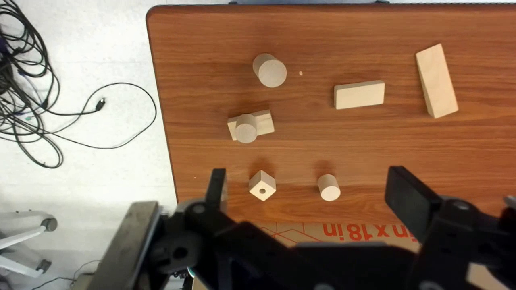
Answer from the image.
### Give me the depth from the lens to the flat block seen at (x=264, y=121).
40.3 cm.

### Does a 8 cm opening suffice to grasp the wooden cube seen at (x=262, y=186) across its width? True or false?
True.

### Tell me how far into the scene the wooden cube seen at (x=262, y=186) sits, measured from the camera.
44.6 cm.

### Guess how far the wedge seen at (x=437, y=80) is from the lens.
37.3 cm.

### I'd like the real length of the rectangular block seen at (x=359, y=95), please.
6.3 cm.

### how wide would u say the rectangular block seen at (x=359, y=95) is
3.2 cm.

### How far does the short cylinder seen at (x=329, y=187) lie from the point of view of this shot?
44.0 cm.

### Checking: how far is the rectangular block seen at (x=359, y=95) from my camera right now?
38.4 cm.

